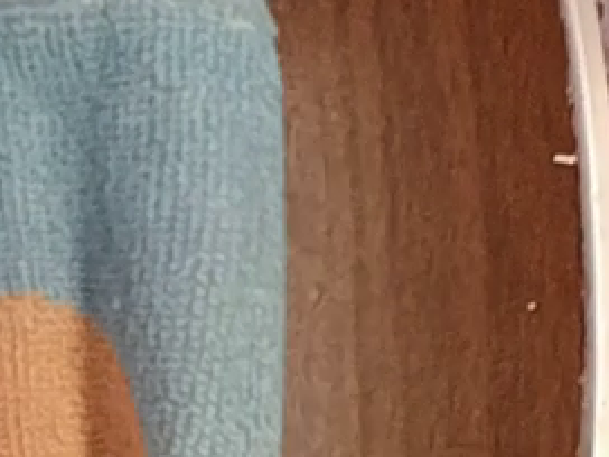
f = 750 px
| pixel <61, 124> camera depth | 3.8 in. |
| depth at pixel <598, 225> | 6.2 in. |
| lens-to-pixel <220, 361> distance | 3.7 in. |
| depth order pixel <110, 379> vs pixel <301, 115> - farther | Pixel <301, 115>. |
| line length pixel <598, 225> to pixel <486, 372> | 1.8 in. |
